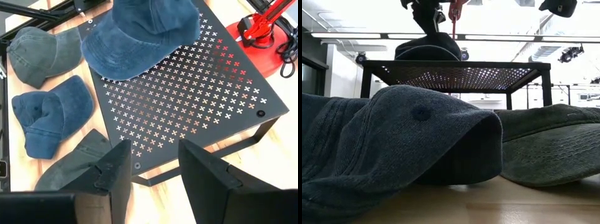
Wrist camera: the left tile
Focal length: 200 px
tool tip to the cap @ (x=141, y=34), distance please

roughly 23.0 centimetres

